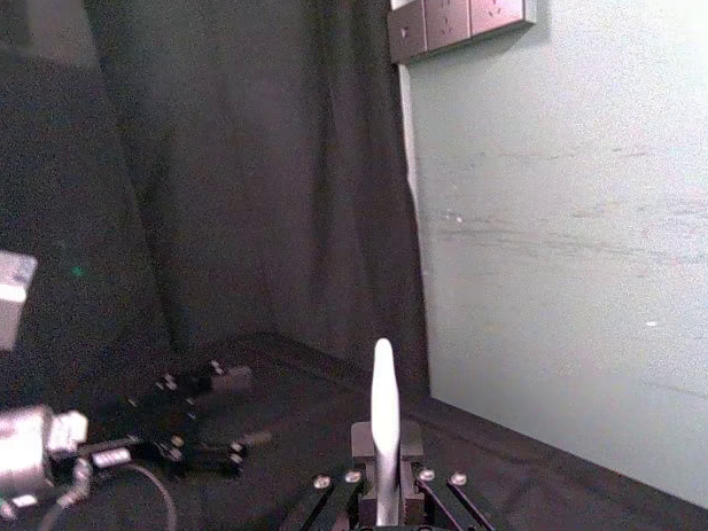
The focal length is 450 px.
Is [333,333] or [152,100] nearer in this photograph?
[152,100]

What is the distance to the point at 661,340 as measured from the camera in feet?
2.043

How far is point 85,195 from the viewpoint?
0.664 m

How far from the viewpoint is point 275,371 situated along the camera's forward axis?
69.2 centimetres

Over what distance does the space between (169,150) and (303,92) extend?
0.828 feet

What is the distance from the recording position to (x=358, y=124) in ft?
2.732

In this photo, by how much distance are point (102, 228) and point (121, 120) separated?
0.541 ft

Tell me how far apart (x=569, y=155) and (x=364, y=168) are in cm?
35.4

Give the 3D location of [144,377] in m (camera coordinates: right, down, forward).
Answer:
(-0.336, 0.180, 0.718)

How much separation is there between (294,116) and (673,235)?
1.995 feet

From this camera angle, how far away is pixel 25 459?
288 millimetres

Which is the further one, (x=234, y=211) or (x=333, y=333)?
(x=333, y=333)

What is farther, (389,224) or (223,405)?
(389,224)

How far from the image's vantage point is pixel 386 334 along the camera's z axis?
910 mm

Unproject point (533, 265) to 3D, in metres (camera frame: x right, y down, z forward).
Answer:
(0.294, 0.000, 0.741)

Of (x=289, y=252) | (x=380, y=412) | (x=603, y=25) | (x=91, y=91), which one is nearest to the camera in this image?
(x=380, y=412)

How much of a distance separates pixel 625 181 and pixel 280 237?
1.834 ft

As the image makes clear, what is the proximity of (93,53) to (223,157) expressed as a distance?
0.749 feet

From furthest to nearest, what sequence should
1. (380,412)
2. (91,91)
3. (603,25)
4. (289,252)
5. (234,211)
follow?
(289,252), (234,211), (91,91), (603,25), (380,412)

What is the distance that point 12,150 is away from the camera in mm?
610

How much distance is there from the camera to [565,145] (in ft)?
2.168

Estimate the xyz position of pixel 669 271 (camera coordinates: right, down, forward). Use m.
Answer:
(0.421, 0.008, 0.598)

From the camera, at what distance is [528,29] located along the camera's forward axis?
0.659m
